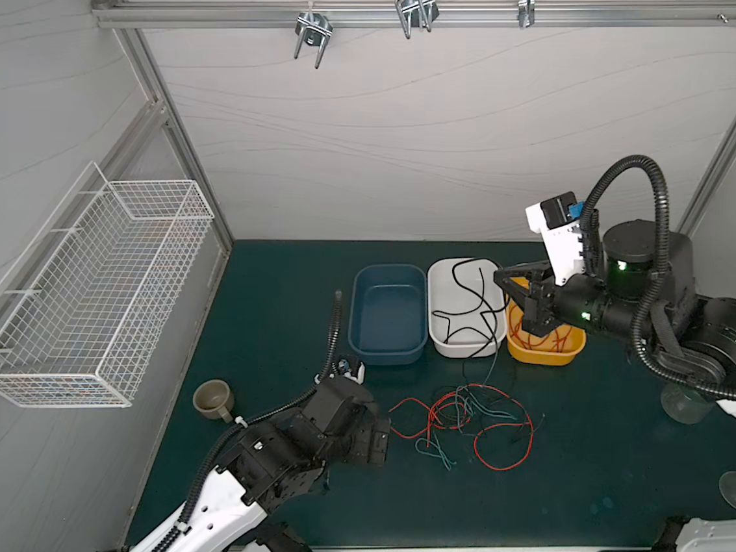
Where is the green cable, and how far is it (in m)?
(461, 467), 0.868 m
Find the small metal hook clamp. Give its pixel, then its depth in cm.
(526, 15), 79.3 cm
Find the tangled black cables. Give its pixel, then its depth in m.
(427, 474), 0.862 m
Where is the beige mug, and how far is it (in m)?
(212, 399), 0.930 m
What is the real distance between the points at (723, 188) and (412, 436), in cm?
90.6
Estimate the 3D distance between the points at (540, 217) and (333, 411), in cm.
31.7
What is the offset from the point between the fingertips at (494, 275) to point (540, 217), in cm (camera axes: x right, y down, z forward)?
3.7, -5.9, -9.1
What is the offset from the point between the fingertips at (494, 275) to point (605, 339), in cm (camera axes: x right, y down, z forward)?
9.6, 6.7, -12.0
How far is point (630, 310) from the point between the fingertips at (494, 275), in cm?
19.9
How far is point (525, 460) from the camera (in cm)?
86.1
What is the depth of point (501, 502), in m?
0.836
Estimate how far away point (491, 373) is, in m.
1.015
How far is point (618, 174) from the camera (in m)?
0.412
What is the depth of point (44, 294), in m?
0.642
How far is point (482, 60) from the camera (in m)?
0.890
